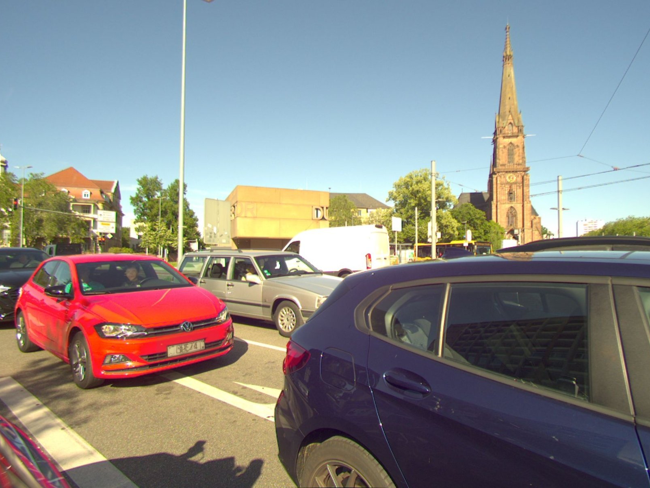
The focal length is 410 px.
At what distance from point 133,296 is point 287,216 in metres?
34.9

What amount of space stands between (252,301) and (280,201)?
3250 cm

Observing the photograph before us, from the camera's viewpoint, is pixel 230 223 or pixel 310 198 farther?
pixel 310 198

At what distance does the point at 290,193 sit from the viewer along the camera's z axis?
130 feet

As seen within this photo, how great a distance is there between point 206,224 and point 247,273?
7112 mm

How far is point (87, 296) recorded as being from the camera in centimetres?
473

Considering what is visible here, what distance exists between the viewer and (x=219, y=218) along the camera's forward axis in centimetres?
1528

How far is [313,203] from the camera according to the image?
1593 inches

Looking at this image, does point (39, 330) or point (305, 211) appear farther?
point (305, 211)

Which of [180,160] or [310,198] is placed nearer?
[180,160]

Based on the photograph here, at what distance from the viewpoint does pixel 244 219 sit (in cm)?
3812

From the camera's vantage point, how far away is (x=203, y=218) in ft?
48.1

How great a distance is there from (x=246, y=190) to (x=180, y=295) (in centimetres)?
3399

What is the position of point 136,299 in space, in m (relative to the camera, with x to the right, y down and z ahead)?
(-2.15, 0.61, 4.75)

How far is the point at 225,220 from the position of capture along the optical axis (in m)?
15.5

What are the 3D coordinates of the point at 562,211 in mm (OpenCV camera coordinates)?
(17755, -2371, 29439)

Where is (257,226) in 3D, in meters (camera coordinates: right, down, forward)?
(-6.31, -1.62, 38.51)

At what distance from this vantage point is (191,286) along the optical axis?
18.5 feet

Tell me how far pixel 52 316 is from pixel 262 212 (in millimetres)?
33994

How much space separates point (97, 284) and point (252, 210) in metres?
32.7

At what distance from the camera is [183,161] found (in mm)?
16621

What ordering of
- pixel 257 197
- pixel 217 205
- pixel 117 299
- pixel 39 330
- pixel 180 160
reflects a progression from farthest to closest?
pixel 257 197, pixel 180 160, pixel 217 205, pixel 39 330, pixel 117 299

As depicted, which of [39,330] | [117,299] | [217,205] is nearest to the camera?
[117,299]
